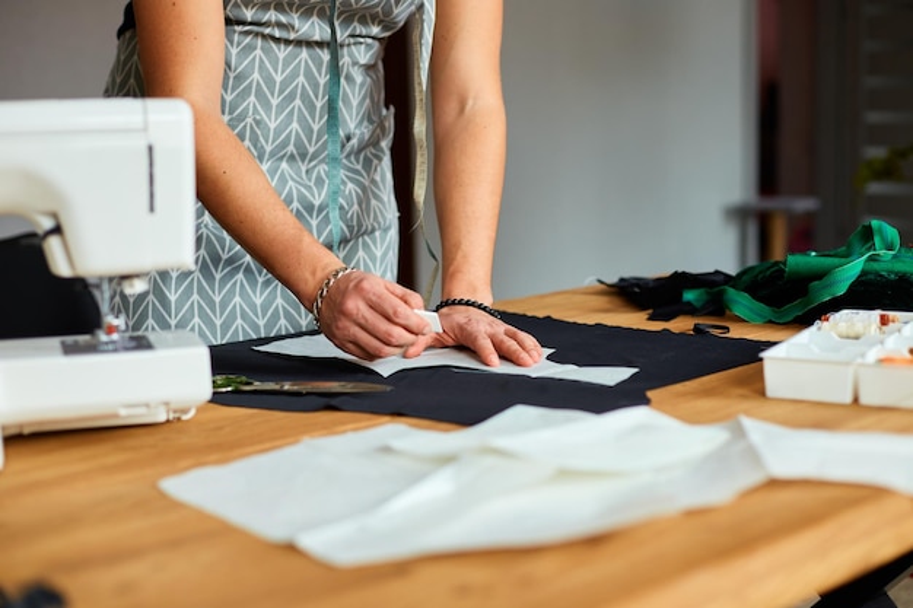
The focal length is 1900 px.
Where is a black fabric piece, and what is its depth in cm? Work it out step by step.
Location: (500, 388)
Edge pixels: (216, 397), (772, 344)
Span in pixels = sqrt((772 - 216)**2 + (397 - 344)**2) = 559 px
Actual span ~ 55.3 cm
Depth = focal length * actual span / span in pixels = 1900 * 55.3 / 559 = 188.0 cm
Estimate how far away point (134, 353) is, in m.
1.66
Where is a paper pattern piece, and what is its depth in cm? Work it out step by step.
Location: (449, 360)
Edge pixels: (254, 349), (636, 372)
Span in pixels = sqrt((636 - 254)**2 + (372 - 349)**2) = 383 px
Actual span ~ 39.3 cm
Depth = focal length * actual span / span in pixels = 1900 * 39.3 / 383 = 195.0 cm
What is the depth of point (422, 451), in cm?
151.6
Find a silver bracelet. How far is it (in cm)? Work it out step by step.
Location: (327, 289)
Edge pixels: (314, 321), (344, 266)
Span in pixels = sqrt((344 - 314)**2 + (321 - 266)**2) = 63 px
Actual span ~ 6.7 cm
Depth = focal length * actual span / span in pixels = 1900 * 6.7 / 63 = 202.1 cm
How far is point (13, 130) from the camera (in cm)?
163.0
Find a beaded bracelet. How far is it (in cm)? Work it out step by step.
Location: (467, 304)
Edge pixels: (441, 301), (499, 314)
Span in pixels = sqrt((499 - 441)**2 + (314 - 301)**2) = 59 px
Actual span ~ 6.7 cm
Depth = focal length * actual span / span in pixels = 1900 * 6.7 / 59 = 215.8 cm
